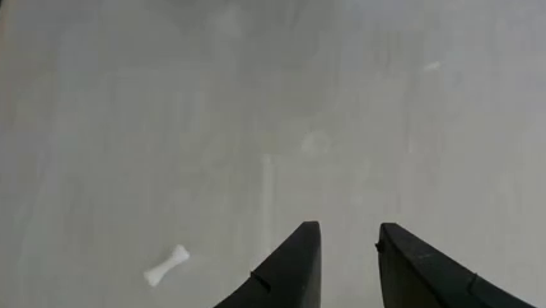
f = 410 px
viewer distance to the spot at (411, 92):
24.2 cm
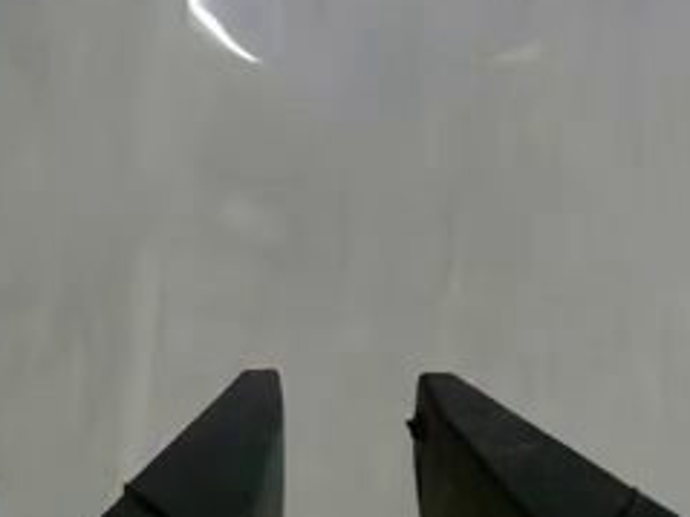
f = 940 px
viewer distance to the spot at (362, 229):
26.9 cm
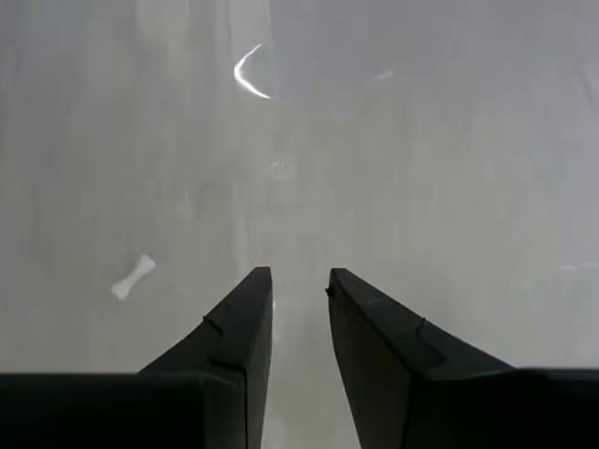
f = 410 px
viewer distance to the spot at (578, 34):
22.6 cm
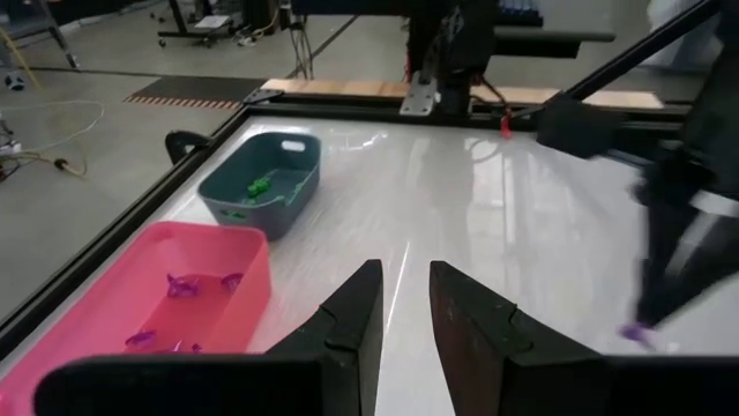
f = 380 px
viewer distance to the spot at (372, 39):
361.1 cm
